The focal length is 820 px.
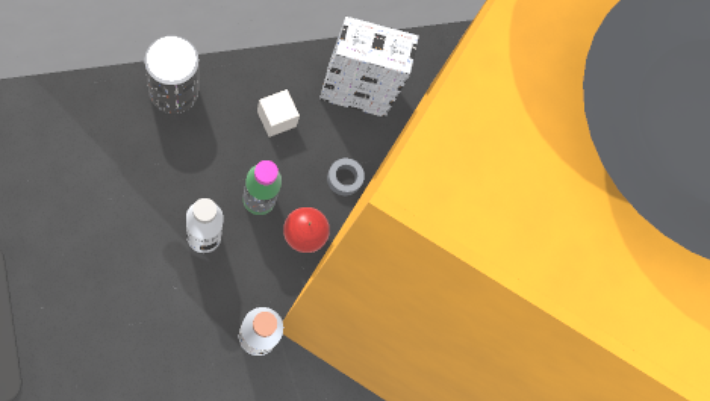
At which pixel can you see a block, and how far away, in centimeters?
(277, 112), 116.7 centimeters

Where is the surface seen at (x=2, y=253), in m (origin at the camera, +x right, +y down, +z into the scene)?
(-0.485, 0.073, 1.072)

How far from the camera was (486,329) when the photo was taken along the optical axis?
0.62 meters

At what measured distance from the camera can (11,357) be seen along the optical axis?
1034 millimetres

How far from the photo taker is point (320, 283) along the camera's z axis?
0.78 m

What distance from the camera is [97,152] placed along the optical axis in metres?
1.15

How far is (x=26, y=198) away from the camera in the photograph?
43.59 inches

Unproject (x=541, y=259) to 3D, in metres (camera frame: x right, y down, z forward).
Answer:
(0.117, 0.038, 0.543)

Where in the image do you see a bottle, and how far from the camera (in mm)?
(262, 188), 1068 mm

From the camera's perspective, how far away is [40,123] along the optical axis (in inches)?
44.96

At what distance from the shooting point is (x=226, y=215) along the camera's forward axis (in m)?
1.16

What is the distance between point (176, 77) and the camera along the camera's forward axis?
1084 millimetres

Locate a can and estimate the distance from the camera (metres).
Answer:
(171, 74), 1.084 metres
